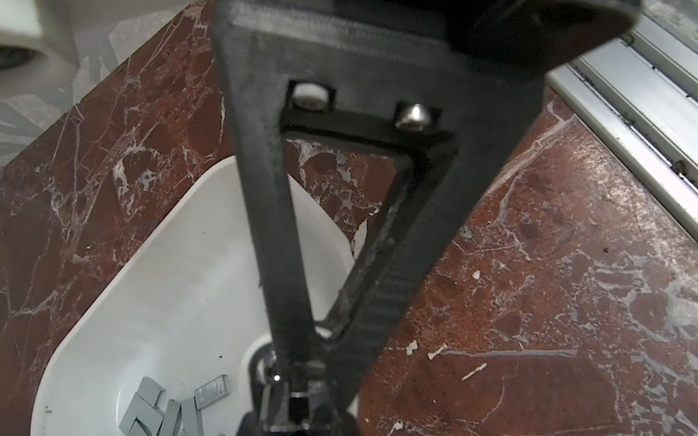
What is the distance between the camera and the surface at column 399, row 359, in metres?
Roughly 0.256 metres
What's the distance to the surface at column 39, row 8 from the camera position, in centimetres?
Roughly 8.1 centimetres
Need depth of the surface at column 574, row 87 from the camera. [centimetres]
Roughly 27.1 centimetres
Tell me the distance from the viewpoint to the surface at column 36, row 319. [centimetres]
Roughly 41.4 centimetres
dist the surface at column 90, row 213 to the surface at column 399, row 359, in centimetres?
Roughly 37.9 centimetres
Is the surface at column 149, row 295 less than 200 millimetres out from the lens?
No
